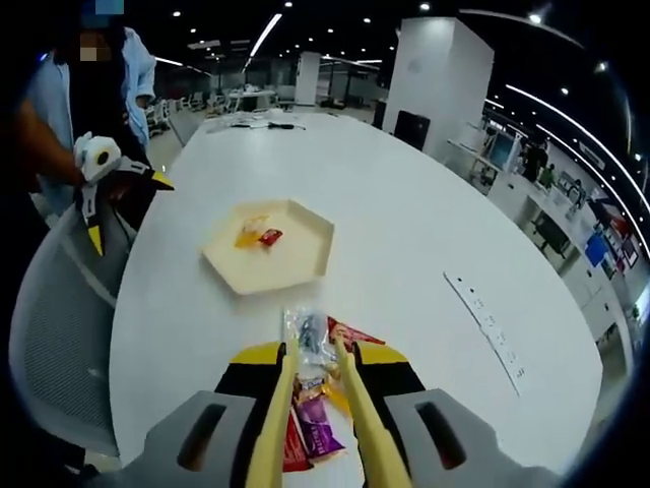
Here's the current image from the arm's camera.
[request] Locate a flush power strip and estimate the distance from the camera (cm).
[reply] (488, 325), 27.7 cm
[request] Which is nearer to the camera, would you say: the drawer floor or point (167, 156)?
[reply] I don't see the drawer floor anywhere in the frame.
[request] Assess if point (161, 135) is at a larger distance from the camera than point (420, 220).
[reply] yes
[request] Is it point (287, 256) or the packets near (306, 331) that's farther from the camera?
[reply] Point (287, 256) lies farther out.
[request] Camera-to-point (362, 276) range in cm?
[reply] Its depth is about 33.7 cm.
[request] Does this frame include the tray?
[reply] yes
